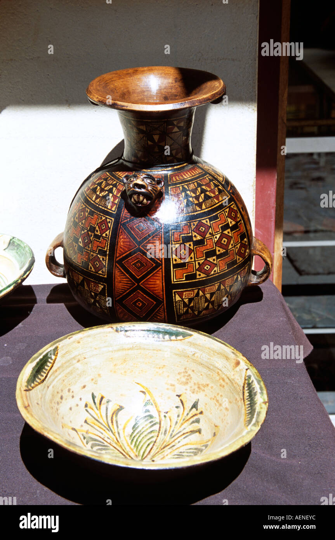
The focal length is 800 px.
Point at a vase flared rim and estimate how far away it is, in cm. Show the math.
Location: (155, 88)
Endpoints: (86, 91), (224, 86)
Size in the image = sqrt((224 - 86)^2 + (91 - 86)^2) = 138 px
Actual size: about 19.8 cm
Distance = focal length * actual size / size in the image = 800 * 19.8 / 138 = 114.8 cm
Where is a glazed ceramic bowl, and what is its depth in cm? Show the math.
Location: (143, 396)
Endpoints: (18, 387), (266, 404)
Size in the image = sqrt((266 - 18)^2 + (404 - 387)^2) = 249 px
Actual size: about 31.1 cm
Distance = focal length * actual size / size in the image = 800 * 31.1 / 249 = 99.9 cm
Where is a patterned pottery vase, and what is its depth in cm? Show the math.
Location: (158, 211)
Endpoints: (153, 68), (160, 321)
Size in the image = sqrt((160 - 153)^2 + (321 - 68)^2) = 253 px
Actual size: about 34.4 cm
Distance = focal length * actual size / size in the image = 800 * 34.4 / 253 = 108.8 cm
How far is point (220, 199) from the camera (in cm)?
110.9
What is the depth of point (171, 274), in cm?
106.6
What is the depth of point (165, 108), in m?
1.035
